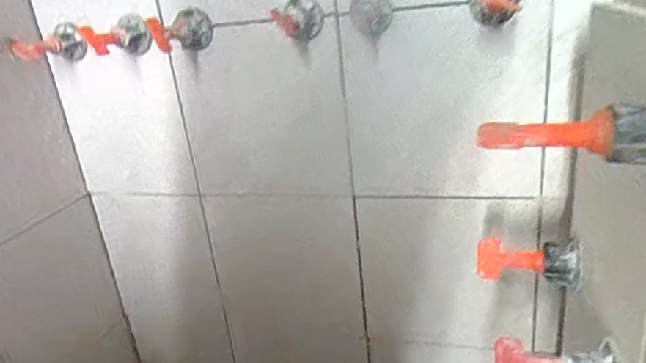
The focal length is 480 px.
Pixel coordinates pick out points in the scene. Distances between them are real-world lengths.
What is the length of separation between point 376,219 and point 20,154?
30.8 cm

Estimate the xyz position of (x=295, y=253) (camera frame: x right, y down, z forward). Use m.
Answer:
(-0.026, 0.068, 0.456)

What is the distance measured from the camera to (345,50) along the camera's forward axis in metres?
0.376

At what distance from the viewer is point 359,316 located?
47.1 centimetres

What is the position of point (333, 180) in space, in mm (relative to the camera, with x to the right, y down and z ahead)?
(9, -1, 424)

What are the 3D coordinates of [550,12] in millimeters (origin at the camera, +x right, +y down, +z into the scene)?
(156, -116, 328)

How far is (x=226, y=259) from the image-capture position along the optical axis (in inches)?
18.62

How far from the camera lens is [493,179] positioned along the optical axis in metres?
0.381

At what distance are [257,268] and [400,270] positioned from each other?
13.8 centimetres

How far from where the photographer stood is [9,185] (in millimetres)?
411

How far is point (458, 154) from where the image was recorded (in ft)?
1.254

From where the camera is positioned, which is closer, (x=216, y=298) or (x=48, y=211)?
(x=48, y=211)

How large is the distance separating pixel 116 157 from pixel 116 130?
3.3 centimetres

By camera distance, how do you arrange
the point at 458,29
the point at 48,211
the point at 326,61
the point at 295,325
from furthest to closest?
the point at 295,325 > the point at 48,211 > the point at 326,61 > the point at 458,29

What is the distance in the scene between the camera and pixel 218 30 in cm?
39.0

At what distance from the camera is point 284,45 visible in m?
0.386

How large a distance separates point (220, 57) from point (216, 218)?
0.490 ft

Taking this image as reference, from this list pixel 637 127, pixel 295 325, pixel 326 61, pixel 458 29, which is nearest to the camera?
pixel 637 127

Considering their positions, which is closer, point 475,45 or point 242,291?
point 475,45

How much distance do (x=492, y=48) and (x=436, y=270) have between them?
19.6cm

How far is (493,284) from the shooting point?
41.9 centimetres

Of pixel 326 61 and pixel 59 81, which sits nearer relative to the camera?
pixel 326 61

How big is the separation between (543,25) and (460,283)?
0.223 m
